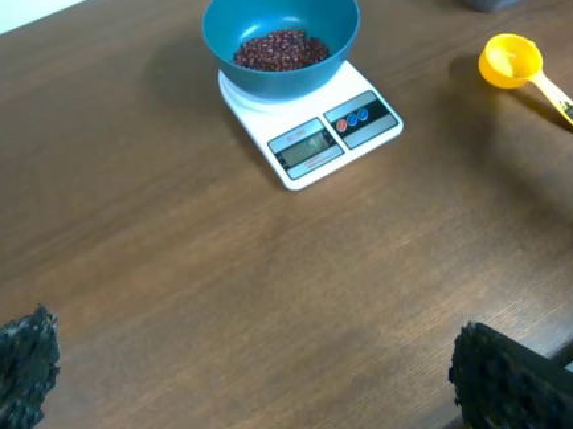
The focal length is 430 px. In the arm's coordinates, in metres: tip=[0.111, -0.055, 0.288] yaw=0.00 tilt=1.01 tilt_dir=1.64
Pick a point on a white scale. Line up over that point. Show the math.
White scale: pixel (312, 131)
Spot straight below the gripper: (295, 425)
Offset right in the image ≈ 0.028 m
Offset up in the image ≈ 0.286 m
Image right, in the arm's axes = (cos(yaw), sin(yaw)) = (cos(0.00), sin(0.00)) = (1.000, 0.000)
Image up, in the arm's axes = (-sin(yaw), cos(yaw)) = (0.000, 1.000)
Move = offset right × image right + offset up × image up = 0.028 × (1.000, 0.000) + 0.286 × (0.000, 1.000) = (0.028, 0.286) m
New position = tip + move = (0.111, -0.055) + (0.028, 0.286) = (0.139, 0.231) m
Length of the move = √(0.028² + 0.286²) = 0.287 m
Lined up before moving (within 0.02 m)? 0.287 ≥ 0.02, so no
